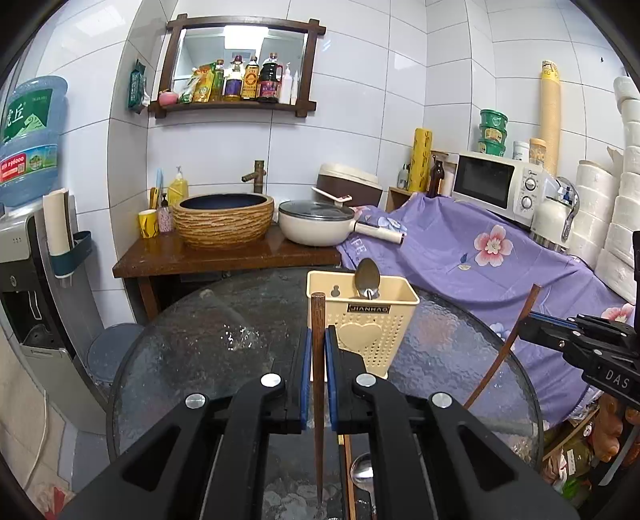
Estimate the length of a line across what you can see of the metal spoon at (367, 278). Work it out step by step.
True size ≈ 3.9 cm
Edge pixels: (353, 278), (380, 279)
Size in the image = √((380 − 353)² + (279 − 278)²) = 27 px
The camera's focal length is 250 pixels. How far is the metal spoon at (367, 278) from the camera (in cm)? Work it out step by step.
Depth = focal length × true size ÷ size in the image = 250 × 3.9 ÷ 27 = 36.1 cm
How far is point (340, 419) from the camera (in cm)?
6.5
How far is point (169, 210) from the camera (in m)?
0.860
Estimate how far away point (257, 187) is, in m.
1.019
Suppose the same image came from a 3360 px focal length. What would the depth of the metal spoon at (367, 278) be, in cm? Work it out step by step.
Depth = focal length × true size ÷ size in the image = 3360 × 3.9 ÷ 27 = 485.3 cm
